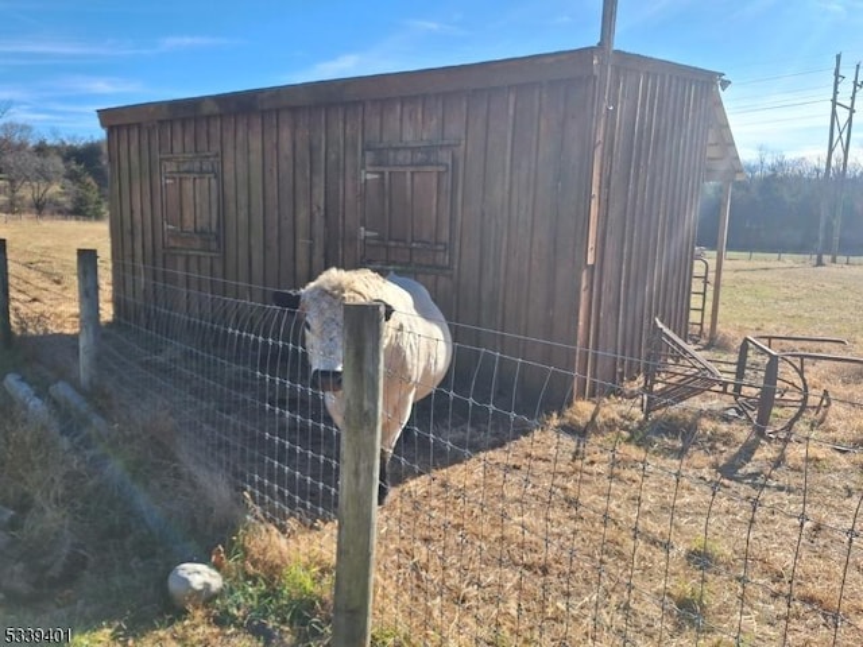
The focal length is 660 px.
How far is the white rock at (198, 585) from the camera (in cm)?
302.7
